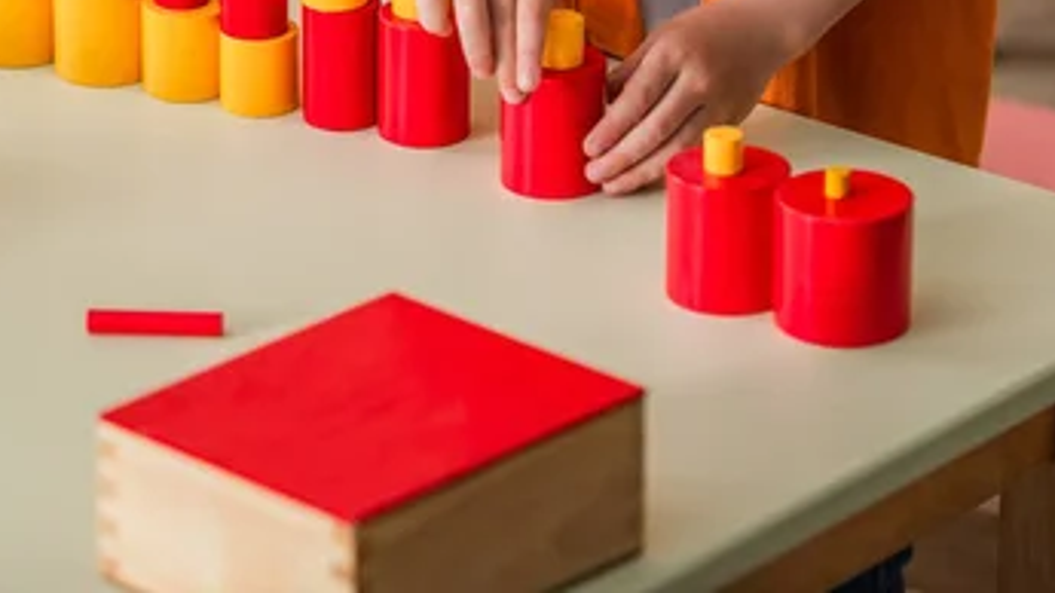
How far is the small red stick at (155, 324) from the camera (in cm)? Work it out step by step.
Endpoints: (85, 321), (225, 325)
Actual span ~ 5.4 cm
Apparent span = sqrt((225 - 85)**2 + (325 - 321)**2) = 140 px
Focal length ~ 4650 px
Distance = focal length * actual span / apparent span = 4650 * 5.4 / 140 = 179.4 cm
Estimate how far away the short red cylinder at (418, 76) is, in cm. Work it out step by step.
Endpoints: (389, 3), (389, 142)
Actual span ~ 5.8 cm
Apparent span = 142 - 3 = 139 px
Distance = focal length * actual span / apparent span = 4650 * 5.8 / 139 = 194.0 cm
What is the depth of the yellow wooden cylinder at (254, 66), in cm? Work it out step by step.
Endpoints: (259, 39), (259, 118)
Actual span ~ 3.4 cm
Apparent span = 118 - 39 = 79 px
Distance = focal length * actual span / apparent span = 4650 * 3.4 / 79 = 200.1 cm
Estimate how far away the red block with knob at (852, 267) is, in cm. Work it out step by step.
Endpoints: (841, 166), (841, 348)
Actual span ~ 6.9 cm
Apparent span = 348 - 166 = 182 px
Distance = focal length * actual span / apparent span = 4650 * 6.9 / 182 = 176.3 cm
